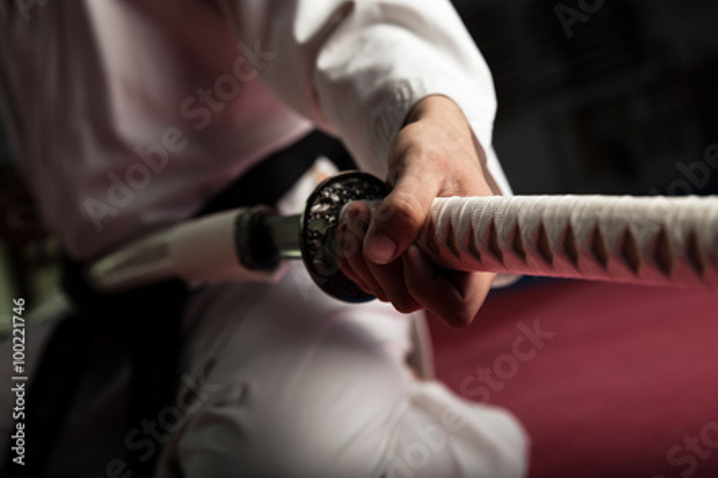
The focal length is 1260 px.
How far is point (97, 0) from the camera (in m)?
1.153
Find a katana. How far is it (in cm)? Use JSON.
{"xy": [490, 240], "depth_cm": 69.1}
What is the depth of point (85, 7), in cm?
115.0
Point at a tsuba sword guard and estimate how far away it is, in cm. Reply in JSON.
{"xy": [328, 227], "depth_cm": 79.1}
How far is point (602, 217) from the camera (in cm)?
62.9
